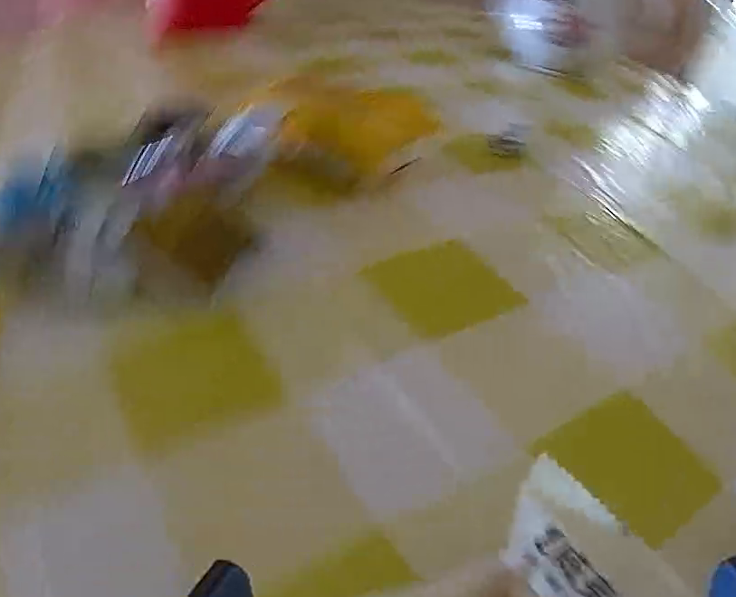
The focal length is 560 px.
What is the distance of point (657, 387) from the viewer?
0.196 metres

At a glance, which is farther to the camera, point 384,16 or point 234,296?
point 384,16

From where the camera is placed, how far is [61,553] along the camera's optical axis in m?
0.134

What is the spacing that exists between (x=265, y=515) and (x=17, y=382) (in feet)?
0.385

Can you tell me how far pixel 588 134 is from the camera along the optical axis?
41.4 centimetres

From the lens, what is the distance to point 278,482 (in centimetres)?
15.8

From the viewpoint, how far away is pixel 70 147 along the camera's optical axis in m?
0.350

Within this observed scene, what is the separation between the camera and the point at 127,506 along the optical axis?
148 mm

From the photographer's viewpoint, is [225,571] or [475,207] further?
[475,207]

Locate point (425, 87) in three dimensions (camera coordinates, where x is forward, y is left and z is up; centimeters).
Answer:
(46.0, -4.2, 18.5)

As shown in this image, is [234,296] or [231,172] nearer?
[234,296]

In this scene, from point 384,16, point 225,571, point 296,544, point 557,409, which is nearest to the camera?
point 225,571

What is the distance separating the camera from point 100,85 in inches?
18.38

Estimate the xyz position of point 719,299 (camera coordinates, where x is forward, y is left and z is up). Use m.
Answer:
(0.250, -0.181, 0.006)

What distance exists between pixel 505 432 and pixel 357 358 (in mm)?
59

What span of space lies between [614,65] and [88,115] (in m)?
0.626

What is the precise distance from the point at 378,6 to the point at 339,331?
736mm

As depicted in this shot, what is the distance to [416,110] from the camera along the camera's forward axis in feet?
0.992

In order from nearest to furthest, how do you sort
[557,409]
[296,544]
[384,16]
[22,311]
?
[296,544], [557,409], [22,311], [384,16]

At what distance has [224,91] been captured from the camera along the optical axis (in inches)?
16.98

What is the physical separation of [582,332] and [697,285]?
95 mm

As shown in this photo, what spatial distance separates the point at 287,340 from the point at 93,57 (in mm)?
567

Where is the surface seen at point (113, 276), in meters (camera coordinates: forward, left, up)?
(0.218, 0.108, 0.013)
